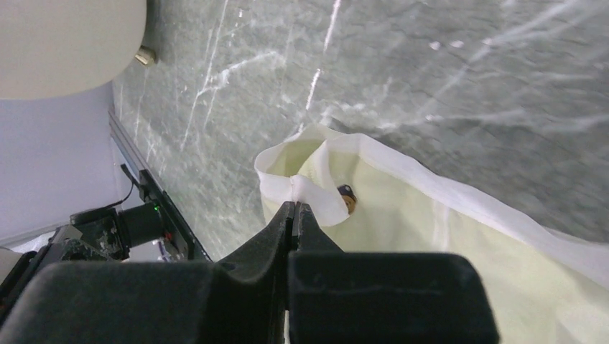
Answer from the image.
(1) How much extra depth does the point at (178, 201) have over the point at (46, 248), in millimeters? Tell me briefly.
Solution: Roughly 331 millimetres.
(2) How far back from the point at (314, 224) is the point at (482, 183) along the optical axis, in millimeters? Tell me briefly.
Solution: Around 40 millimetres, I think.
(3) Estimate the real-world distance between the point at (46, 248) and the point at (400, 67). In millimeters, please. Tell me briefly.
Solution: It comes to 203 millimetres.
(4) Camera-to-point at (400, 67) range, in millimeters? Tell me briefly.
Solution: Estimated at 169 millimetres.
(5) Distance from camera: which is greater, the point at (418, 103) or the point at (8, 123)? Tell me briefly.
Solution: The point at (8, 123) is further.
